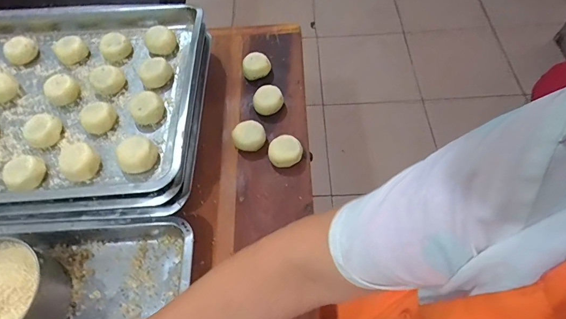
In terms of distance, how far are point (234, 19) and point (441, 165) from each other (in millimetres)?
2027

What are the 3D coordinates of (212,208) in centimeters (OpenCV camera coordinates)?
(-11.0, 7.7, 56.6)

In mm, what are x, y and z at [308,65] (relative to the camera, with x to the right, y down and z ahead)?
(119, -433, 1645)

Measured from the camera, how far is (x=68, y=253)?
0.536 metres

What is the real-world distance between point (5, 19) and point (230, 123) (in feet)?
1.602

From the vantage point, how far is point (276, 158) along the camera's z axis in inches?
23.05

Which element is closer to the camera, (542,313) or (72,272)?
(542,313)

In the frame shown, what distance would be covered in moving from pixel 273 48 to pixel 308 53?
95.0 cm

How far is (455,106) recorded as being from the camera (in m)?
1.328

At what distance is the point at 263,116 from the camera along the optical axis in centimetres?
65.5

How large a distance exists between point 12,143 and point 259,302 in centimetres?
49.7

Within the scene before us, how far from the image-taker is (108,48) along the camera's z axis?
2.106 ft

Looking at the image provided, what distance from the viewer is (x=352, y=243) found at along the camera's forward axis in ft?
0.944

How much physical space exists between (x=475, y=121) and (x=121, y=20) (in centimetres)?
117.7

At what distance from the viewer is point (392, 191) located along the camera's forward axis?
26.7cm

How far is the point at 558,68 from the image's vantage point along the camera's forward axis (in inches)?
31.04

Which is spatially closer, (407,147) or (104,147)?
(104,147)

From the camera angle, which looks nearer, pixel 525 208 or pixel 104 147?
pixel 525 208

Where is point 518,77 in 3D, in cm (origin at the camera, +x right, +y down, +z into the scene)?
(99.8, -34.9, 151.9)

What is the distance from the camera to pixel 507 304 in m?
0.200

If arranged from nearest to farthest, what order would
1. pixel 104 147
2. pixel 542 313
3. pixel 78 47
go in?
pixel 542 313
pixel 104 147
pixel 78 47

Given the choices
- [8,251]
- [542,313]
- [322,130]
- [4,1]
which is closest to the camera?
[542,313]

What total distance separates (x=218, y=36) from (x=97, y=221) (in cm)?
43.8
